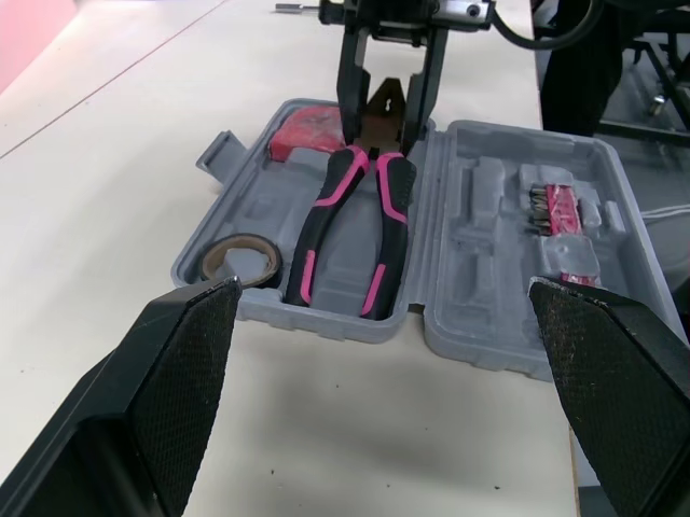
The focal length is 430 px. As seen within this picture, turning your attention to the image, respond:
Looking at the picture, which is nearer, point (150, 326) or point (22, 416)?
point (150, 326)

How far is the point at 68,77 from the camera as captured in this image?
1.340 ft

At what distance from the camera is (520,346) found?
0.20 meters

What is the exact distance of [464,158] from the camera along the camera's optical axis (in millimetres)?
301

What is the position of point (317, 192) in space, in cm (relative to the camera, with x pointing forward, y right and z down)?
(27.3, -1.8, -4.2)

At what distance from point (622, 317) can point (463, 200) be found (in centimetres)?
20.4

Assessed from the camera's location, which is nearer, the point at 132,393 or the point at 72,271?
the point at 132,393

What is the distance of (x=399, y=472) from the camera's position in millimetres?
169

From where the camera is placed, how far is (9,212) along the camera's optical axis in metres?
0.27

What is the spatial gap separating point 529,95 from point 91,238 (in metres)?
0.39

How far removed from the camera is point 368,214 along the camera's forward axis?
0.26 meters

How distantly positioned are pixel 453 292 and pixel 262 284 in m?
0.10

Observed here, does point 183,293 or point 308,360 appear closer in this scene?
point 183,293

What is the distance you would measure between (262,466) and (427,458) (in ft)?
0.22

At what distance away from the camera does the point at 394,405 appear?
0.19m

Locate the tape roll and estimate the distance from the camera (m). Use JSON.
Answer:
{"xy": [240, 260], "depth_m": 0.231}

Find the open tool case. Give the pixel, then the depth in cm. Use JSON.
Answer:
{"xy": [484, 183], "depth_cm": 27.6}

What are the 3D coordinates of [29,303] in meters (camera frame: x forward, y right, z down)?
(0.220, -0.167, 0.024)

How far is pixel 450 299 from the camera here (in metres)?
0.21
